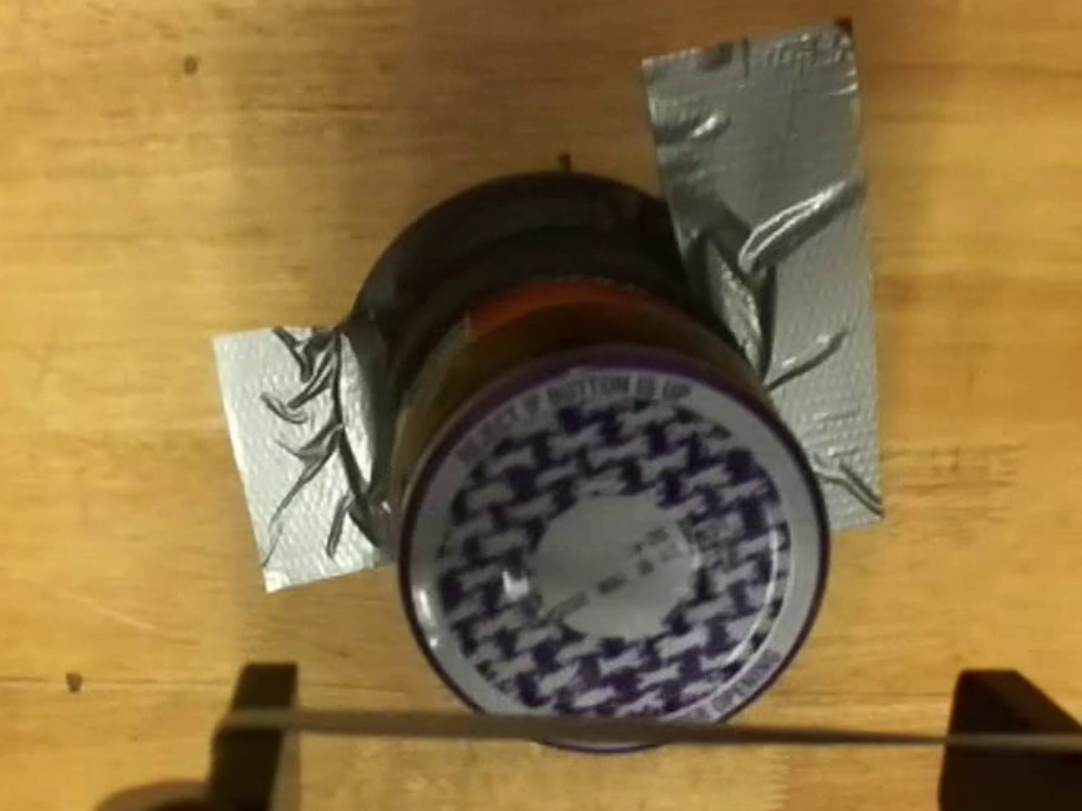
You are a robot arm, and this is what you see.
The purple-and-white patterned lid is at a depth of 17.7 cm.
From the image, the width of the purple-and-white patterned lid is estimated at 6.3 cm.
